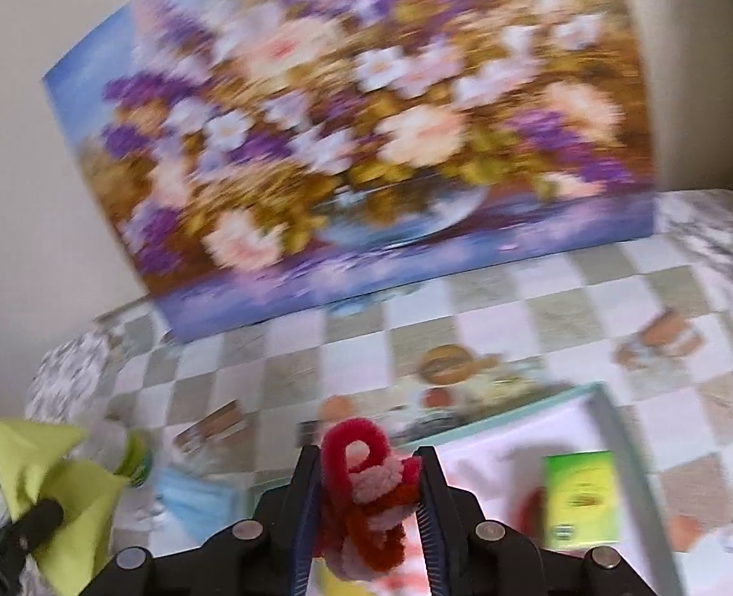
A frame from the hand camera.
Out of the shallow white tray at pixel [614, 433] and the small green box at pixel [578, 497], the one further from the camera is the shallow white tray.
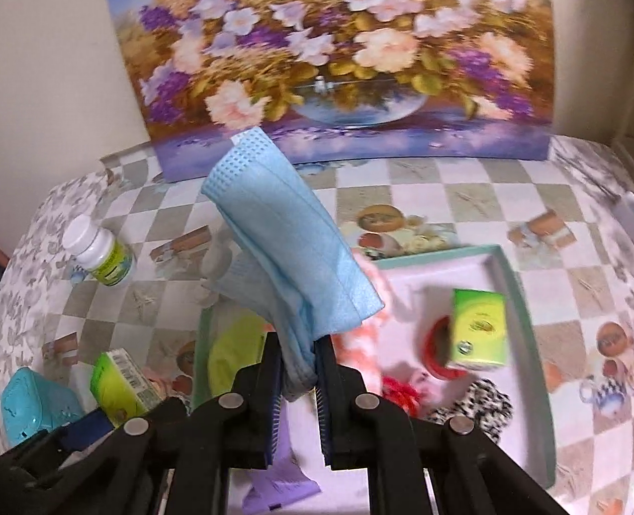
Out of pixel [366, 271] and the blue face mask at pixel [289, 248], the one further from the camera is pixel [366, 271].
